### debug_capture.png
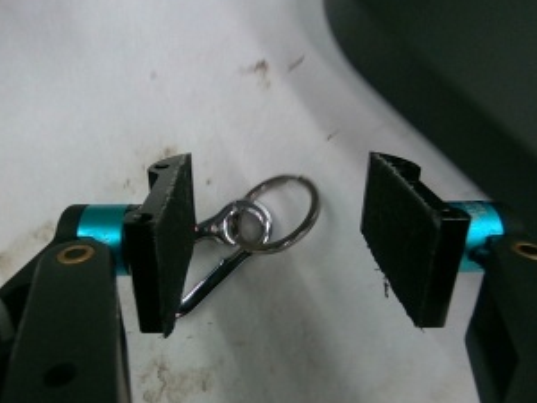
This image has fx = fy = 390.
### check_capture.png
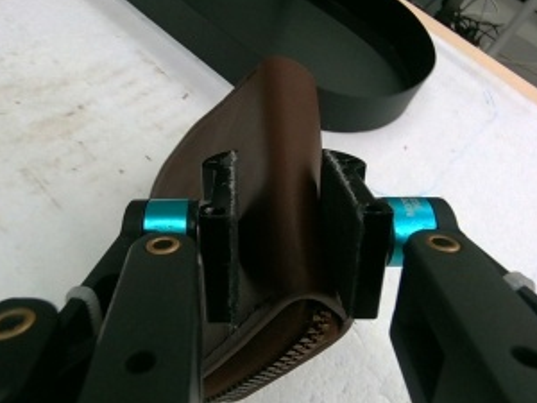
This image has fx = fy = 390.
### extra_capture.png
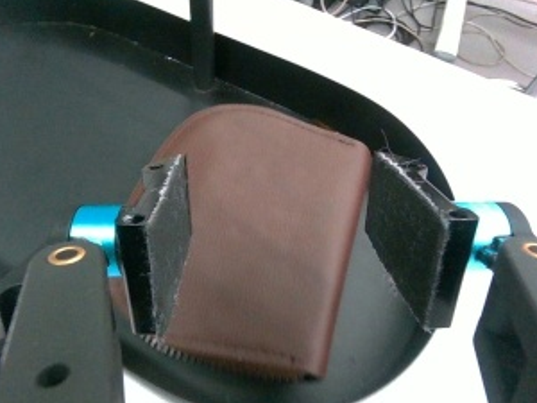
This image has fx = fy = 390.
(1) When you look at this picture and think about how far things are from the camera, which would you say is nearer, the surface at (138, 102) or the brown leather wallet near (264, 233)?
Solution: brown leather wallet near (264, 233)
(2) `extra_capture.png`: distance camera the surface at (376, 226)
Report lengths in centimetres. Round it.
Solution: 11
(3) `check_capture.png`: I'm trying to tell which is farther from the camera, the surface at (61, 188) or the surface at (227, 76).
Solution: surface at (227, 76)
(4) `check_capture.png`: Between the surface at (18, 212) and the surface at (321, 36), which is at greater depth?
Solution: surface at (321, 36)
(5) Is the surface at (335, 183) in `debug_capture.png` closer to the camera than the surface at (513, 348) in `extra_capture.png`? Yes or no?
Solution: no
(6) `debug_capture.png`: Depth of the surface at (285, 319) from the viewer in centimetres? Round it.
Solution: 12
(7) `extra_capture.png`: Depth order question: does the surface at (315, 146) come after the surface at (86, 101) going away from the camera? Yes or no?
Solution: no
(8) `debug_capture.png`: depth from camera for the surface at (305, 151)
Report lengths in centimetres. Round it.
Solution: 14
